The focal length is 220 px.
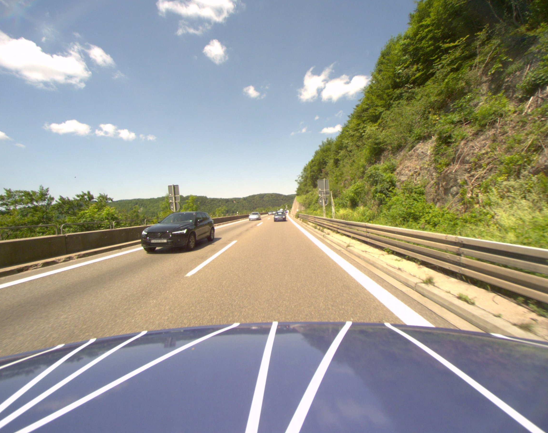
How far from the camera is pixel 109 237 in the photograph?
33.2 ft

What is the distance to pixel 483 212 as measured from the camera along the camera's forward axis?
711cm

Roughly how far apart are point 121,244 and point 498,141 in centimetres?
1644

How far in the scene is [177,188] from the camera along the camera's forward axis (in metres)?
17.1

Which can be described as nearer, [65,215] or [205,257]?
[205,257]

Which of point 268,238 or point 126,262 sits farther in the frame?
point 268,238

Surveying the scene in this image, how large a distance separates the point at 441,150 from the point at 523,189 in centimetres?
512

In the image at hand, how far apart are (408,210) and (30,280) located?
13097 mm

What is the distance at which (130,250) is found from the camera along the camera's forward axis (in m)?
10.3

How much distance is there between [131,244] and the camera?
11.0 meters

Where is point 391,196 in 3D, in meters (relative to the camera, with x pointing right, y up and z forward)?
(6.46, 1.08, 11.94)

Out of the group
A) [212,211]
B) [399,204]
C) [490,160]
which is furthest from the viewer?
[212,211]

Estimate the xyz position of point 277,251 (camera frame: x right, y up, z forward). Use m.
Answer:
(0.14, -1.40, 8.89)

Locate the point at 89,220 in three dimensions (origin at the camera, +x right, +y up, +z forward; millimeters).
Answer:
(-11664, -265, 13887)

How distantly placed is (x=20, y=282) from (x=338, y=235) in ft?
38.7

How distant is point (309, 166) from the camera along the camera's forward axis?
6332 centimetres

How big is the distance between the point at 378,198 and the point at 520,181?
20.0 feet

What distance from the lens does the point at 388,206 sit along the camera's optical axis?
37.6ft

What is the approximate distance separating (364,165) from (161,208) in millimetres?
27084

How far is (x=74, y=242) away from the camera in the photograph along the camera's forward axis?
8374mm

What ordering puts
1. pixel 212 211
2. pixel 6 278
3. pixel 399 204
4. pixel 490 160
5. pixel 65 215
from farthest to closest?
1. pixel 212 211
2. pixel 65 215
3. pixel 399 204
4. pixel 490 160
5. pixel 6 278

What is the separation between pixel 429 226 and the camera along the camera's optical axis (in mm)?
8337

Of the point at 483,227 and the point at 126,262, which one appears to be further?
the point at 126,262
